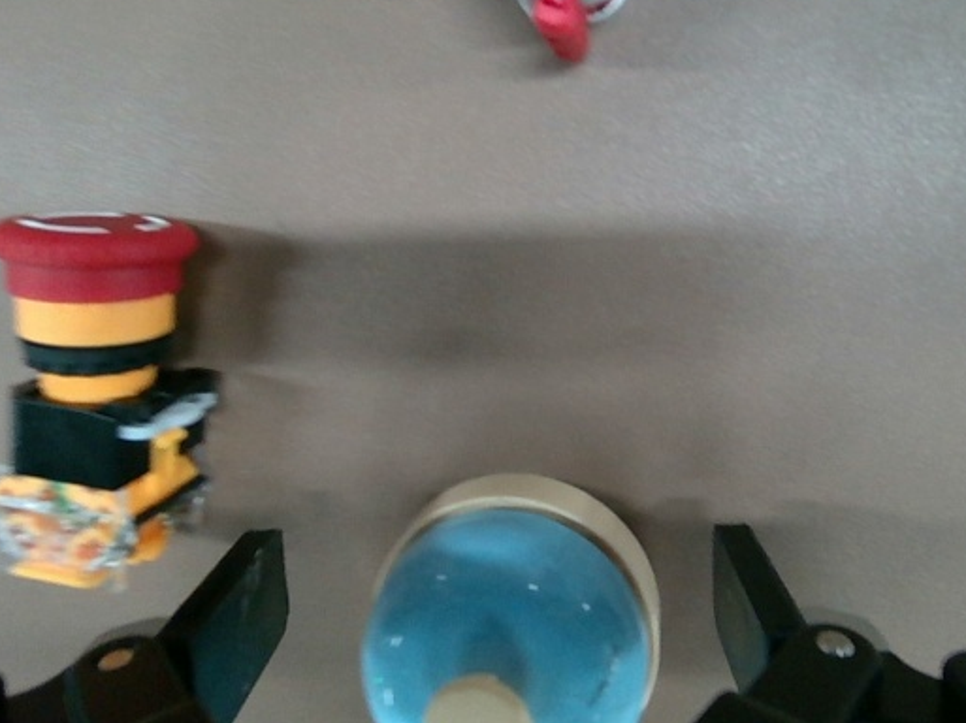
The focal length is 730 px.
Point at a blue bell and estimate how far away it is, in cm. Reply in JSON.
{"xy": [509, 614], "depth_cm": 13.6}
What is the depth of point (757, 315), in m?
0.155
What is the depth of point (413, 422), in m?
0.168
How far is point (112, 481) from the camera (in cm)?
14.9
